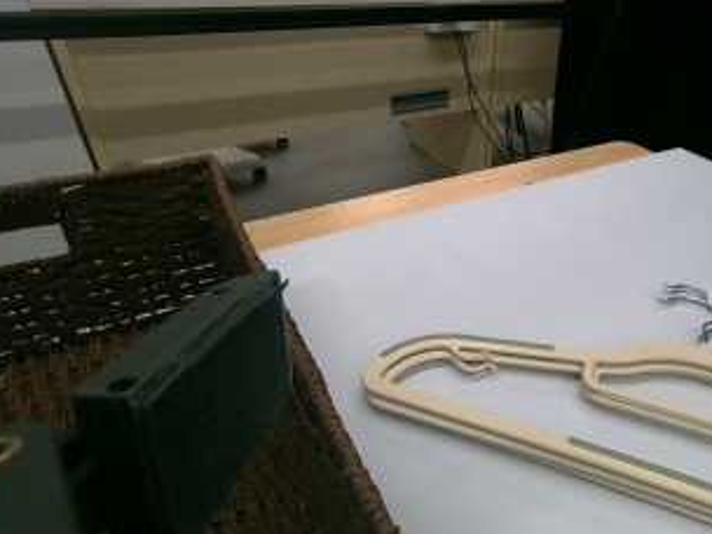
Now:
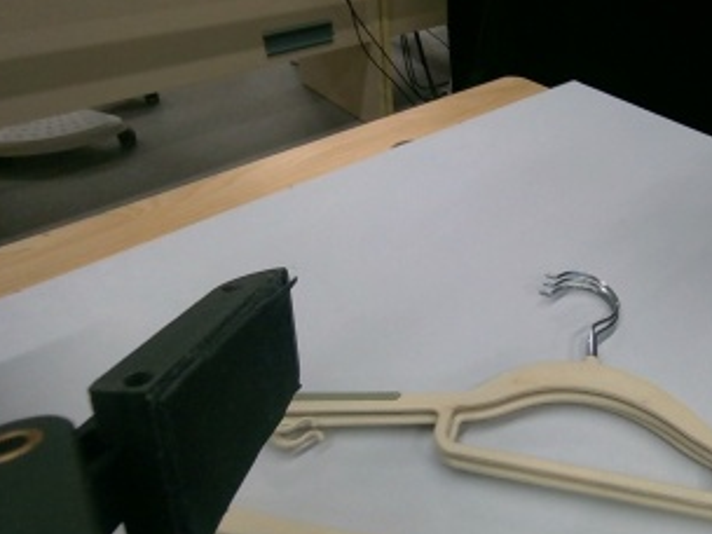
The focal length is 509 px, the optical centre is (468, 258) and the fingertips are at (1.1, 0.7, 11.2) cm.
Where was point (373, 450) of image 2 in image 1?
[534, 383]
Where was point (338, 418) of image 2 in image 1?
[507, 357]
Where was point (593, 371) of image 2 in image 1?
[706, 352]
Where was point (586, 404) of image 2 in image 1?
[699, 377]
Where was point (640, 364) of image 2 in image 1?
out of view
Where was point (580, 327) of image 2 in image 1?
[692, 327]
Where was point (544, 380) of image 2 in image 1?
[666, 353]
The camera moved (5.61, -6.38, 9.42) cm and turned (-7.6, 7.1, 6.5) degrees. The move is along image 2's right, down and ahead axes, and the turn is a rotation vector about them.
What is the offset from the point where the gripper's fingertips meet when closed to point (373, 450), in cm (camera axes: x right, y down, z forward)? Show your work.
Match in image 1: (534, 383)
Lens distortion: small
With the camera's turn undone = (534, 383) rotated by (7.6, -7.1, -6.5) degrees = (479, 308)
Shift in y = 308 - 450 = -142 px
Pixels from centre = 308 - 258 = 50 px
Depth = (focal length * move down - pixels from centre * move ahead) / shift = (509 * (-6.38) - 50 * 9.42) / (-142) = (-3247.42 - 471) / (-142) = -3718.42 / (-142) = 26.2 cm
Right of the camera = (x - centre x) * depth / focal length = (373 - 468) * 26.2 / 509 = -4.9 cm
Down from the camera = (y - centre y) * depth / focal length = (450 - 258) * 26.2 / 509 = 9.9 cm
Offset = (right, down, depth) - fingertips = (-4.9, 9.9, 26.2) - (1.1, 0.7, 11.2) = (-6.0, 9.2, 15.0) cm
If I closed now, would that point be between the fingertips? no
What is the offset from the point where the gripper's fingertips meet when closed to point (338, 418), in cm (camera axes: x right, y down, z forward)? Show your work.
Match in image 1: (507, 357)
Lens distortion: small
With the camera's turn undone = (507, 357) rotated by (7.6, -7.1, -6.5) degrees = (451, 287)
Shift in y = 287 - 418 = -131 px
Pixels from centre = 287 - 258 = 29 px
Depth = (focal length * move down - pixels from centre * move ahead) / shift = (509 * (-6.38) - 29 * 9.42) / (-131) = (-3247.42 - 273.18) / (-131) = -3520.6 / (-131) = 26.9 cm
Right of the camera = (x - centre x) * depth / focal length = (338 - 468) * 26.9 / 509 = -6.9 cm
Down from the camera = (y - centre y) * depth / focal length = (418 - 258) * 26.9 / 509 = 8.5 cm
Offset = (right, down, depth) - fingertips = (-6.9, 8.5, 26.9) - (1.1, 0.7, 11.2) = (-8.0, 7.8, 15.7) cm
If I closed now, would that point be between the fingertips? no
